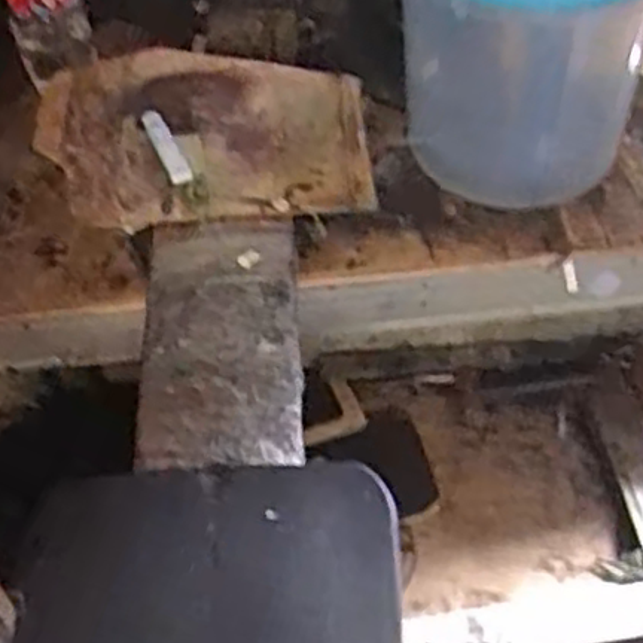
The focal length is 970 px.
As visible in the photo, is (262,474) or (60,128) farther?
(60,128)

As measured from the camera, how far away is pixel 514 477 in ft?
5.02

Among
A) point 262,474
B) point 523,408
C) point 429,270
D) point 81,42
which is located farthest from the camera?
point 523,408

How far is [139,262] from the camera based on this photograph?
0.70 meters

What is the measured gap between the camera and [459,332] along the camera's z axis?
1576 millimetres

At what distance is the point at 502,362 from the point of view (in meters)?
1.59

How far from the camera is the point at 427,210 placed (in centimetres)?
73.3

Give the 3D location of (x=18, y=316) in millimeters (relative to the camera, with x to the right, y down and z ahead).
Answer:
(-221, -4, 723)

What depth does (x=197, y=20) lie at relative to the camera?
3.047 feet

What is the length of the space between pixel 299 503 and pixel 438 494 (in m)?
1.07

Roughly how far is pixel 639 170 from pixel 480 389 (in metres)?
0.86

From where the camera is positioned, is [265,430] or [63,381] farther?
[63,381]

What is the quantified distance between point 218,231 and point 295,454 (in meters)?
0.18

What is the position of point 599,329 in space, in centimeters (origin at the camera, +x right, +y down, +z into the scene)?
(46.3, 1.4, 158.9)

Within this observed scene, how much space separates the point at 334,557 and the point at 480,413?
1081 mm

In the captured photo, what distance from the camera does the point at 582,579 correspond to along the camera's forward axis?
4.567 feet

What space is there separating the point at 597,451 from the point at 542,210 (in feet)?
2.85

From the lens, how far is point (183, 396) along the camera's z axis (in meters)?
0.58

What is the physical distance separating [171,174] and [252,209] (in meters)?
0.06

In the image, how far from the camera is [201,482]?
1.771 feet

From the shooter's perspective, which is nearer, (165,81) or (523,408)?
(165,81)

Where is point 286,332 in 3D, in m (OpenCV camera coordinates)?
(-0.022, 0.007, 0.603)

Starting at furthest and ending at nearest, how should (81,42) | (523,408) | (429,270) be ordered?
(523,408) → (81,42) → (429,270)
